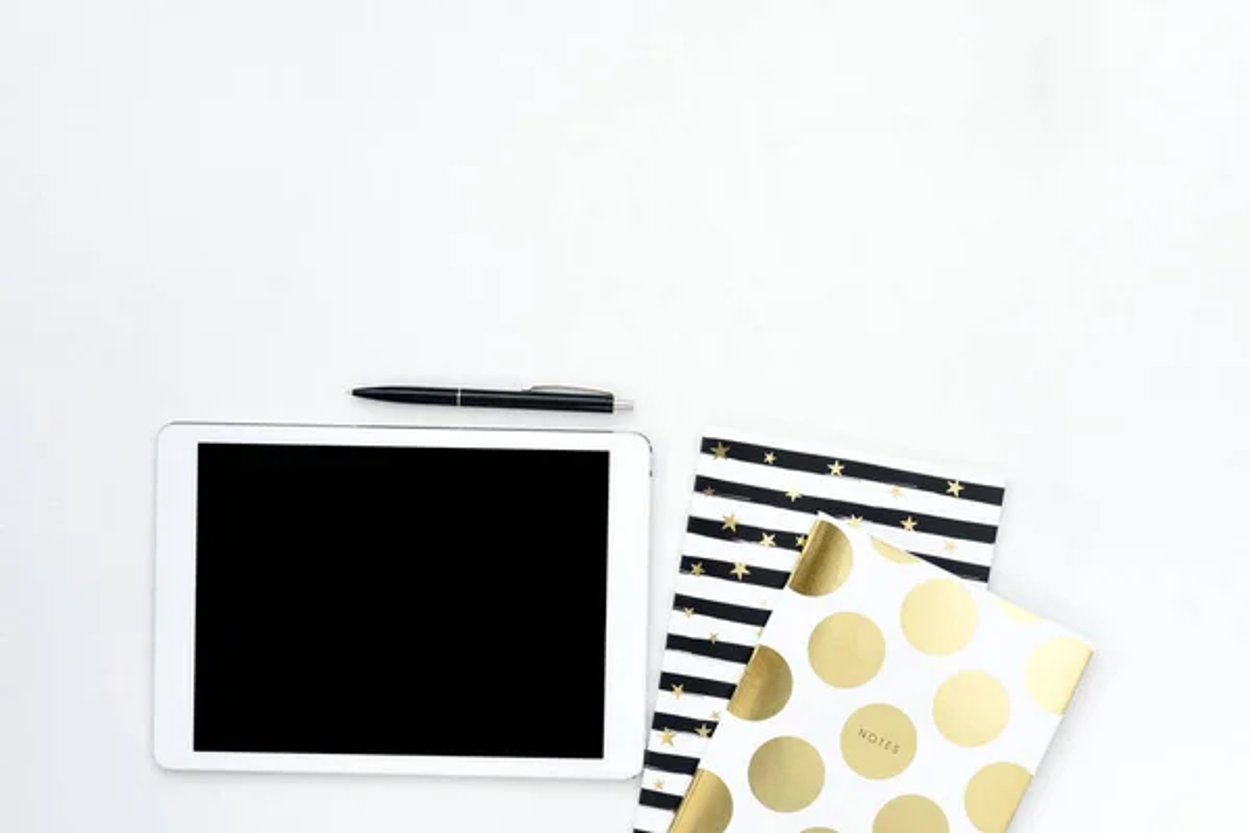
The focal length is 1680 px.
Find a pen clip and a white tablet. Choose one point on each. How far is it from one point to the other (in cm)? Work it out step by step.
Pen clip: pixel (565, 390), depth ≈ 82.7 cm
White tablet: pixel (401, 600), depth ≈ 82.0 cm
Gap across the image ≈ 13.0 cm
Depth gap = 82.7 - 82.0 = 0.7 cm
Total distance = √(gap across the image² + depth gap²) = √(13.0² + 0.7²) = 13.0 cm
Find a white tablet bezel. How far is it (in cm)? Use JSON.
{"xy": [401, 765], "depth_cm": 82.7}
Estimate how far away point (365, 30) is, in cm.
83.1
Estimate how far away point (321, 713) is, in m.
0.824
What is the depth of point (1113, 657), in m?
0.827
